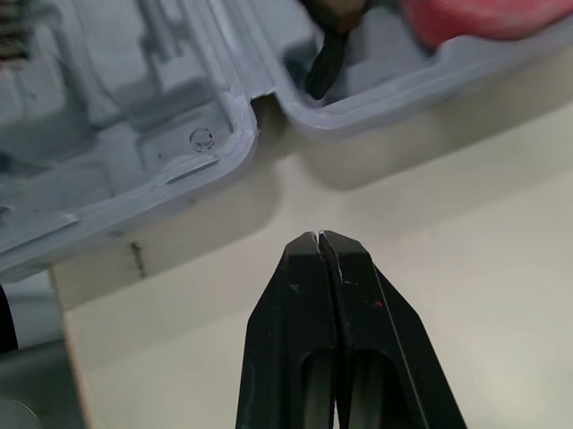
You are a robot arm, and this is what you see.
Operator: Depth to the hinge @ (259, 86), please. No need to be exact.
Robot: About 0.10 meters
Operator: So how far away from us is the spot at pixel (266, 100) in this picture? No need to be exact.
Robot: About 0.11 meters
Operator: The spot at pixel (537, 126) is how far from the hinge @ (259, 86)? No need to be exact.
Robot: About 0.09 meters
